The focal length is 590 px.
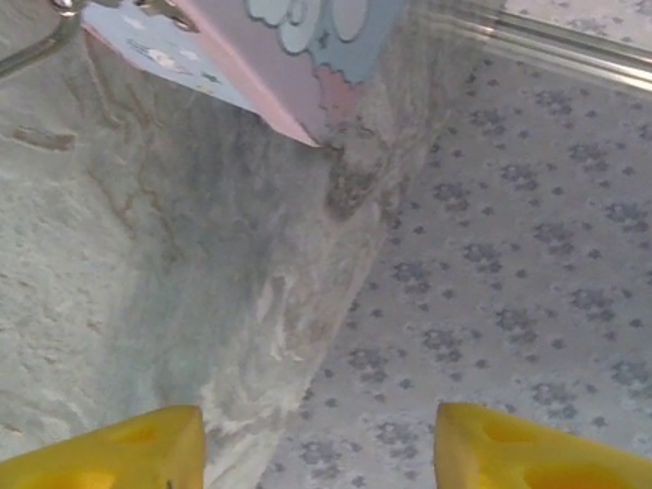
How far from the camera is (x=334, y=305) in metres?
0.56

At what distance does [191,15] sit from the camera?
10.4 centimetres

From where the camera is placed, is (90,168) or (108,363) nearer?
(90,168)

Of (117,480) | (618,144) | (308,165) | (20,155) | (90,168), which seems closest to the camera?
(117,480)

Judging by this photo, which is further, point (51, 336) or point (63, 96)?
point (51, 336)

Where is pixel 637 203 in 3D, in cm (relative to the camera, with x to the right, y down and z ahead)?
(36.7, -4.9, 70.1)

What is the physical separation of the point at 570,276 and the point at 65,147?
62.2 cm

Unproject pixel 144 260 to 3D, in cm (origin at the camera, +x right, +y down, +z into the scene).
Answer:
(-7.8, 0.7, 25.3)

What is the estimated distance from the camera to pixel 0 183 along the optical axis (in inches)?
6.66

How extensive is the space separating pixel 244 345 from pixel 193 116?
0.20 m

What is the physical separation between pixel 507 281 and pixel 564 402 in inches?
5.64

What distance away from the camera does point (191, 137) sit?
24.5 cm

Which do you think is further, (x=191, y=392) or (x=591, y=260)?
(x=591, y=260)

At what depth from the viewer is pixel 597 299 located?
673mm

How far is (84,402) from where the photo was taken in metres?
0.26

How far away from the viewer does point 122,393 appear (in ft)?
0.93

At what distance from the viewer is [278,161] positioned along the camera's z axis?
12.94 inches

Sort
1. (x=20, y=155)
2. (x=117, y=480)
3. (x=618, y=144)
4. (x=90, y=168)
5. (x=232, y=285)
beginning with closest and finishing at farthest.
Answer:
(x=117, y=480)
(x=20, y=155)
(x=90, y=168)
(x=232, y=285)
(x=618, y=144)

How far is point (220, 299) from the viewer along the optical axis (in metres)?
0.34

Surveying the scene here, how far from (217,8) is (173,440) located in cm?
7.6

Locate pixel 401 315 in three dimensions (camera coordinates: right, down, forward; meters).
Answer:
(0.088, 0.083, 0.702)

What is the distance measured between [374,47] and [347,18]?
2.6cm

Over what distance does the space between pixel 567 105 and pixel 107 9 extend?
732mm
